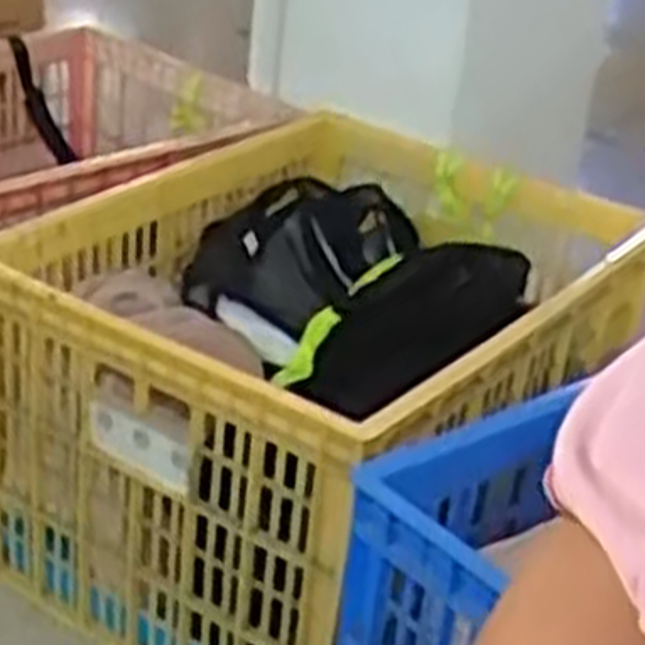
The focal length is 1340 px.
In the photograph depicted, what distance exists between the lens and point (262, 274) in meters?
2.057

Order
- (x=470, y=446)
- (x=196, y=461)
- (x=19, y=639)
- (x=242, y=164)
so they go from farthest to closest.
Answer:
1. (x=242, y=164)
2. (x=19, y=639)
3. (x=196, y=461)
4. (x=470, y=446)

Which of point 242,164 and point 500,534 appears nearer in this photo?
point 500,534

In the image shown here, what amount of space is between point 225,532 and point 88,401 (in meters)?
0.245

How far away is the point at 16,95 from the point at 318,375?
97.9cm

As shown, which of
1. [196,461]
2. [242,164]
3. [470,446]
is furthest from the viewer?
[242,164]

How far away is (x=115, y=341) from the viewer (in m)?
1.600

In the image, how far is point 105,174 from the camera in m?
2.016

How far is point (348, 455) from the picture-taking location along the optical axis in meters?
1.447

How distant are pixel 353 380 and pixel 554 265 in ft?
1.498

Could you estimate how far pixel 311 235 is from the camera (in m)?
2.189

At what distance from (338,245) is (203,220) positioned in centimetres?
26.4

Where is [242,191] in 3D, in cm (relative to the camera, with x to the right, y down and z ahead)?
(-12.7, -20.7, 212.0)

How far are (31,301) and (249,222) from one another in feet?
1.699

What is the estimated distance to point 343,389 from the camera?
181.0 centimetres

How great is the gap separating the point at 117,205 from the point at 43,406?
0.324 m

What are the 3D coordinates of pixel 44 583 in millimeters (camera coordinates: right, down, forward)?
(-396, 372, 1892)

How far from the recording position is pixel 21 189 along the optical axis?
193.5cm

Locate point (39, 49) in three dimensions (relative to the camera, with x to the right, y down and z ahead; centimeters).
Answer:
(-53.3, -51.5, 249.4)

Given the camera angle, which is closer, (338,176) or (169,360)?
(169,360)

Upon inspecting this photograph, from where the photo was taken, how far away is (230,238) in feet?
6.775

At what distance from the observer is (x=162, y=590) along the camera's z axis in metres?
1.743
